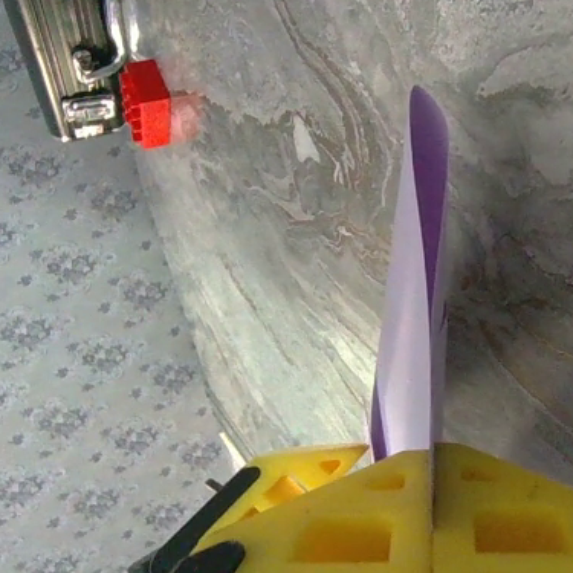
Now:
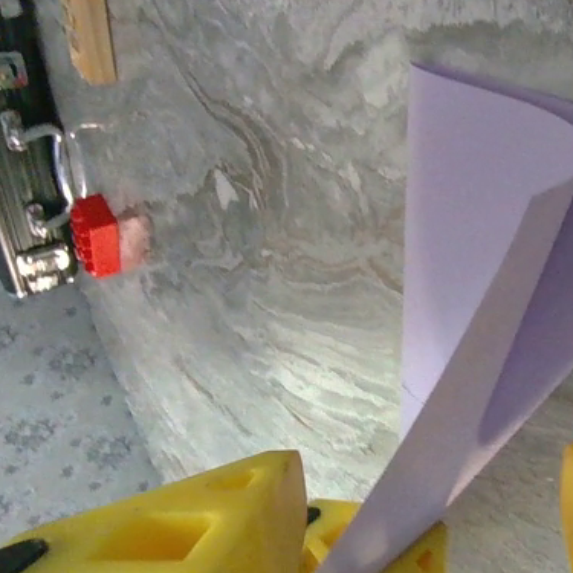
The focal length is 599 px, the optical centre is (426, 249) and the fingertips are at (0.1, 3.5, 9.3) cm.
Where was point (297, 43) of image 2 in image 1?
[443, 40]
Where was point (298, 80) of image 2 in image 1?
[434, 84]
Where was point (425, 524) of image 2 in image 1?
out of view
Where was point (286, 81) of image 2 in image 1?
[414, 75]
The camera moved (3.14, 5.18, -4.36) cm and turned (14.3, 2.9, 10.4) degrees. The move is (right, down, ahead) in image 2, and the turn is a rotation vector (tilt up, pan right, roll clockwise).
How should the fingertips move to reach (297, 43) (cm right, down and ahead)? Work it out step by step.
In image 1: (443, 40)
Lens distortion: small
Corrected for the turn = (443, 40) rotated by (-14.3, -2.9, -10.4) degrees = (390, 199)
Disparity in y = 199 - 43 = 156 px
Pixels from centre = 199 - 249 = -50 px
Depth = (focal length * move down - pixels from centre * move ahead) / disparity = (599 * 5.18 - (-50) * (-4.36)) / 156 = (3102.82 - 218) / 156 = 2884.82 / 156 = 18.5 cm
Right of the camera = (x - centre x) * depth / focal length = (297 - 426) * 18.5 / 599 = -4.0 cm
Down from the camera = (y - centre y) * depth / focal length = (43 - 249) * 18.5 / 599 = -6.4 cm
Offset = (right, down, depth) - fingertips = (-4.0, -6.4, 18.5) - (0.1, 3.5, 9.3) = (-4.1, -9.9, 9.2) cm
Between the fingers? no
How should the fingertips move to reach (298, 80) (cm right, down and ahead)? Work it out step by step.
In image 1: (434, 84)
Lens distortion: small
Corrected for the turn = (434, 84) rotated by (-14.3, -2.9, -10.4) degrees = (388, 241)
Disparity in y = 241 - 80 = 161 px
Pixels from centre = 241 - 249 = -8 px
Depth = (focal length * move down - pixels from centre * move ahead) / disparity = (599 * 5.18 - (-8) * (-4.36)) / 161 = (3102.82 - 34.88) / 161 = 3067.94 / 161 = 19.1 cm
Right of the camera = (x - centre x) * depth / focal length = (298 - 426) * 19.1 / 599 = -4.1 cm
Down from the camera = (y - centre y) * depth / focal length = (80 - 249) * 19.1 / 599 = -5.4 cm
Offset = (right, down, depth) - fingertips = (-4.1, -5.4, 19.1) - (0.1, 3.5, 9.3) = (-4.2, -8.9, 9.8) cm
Between the fingers? no
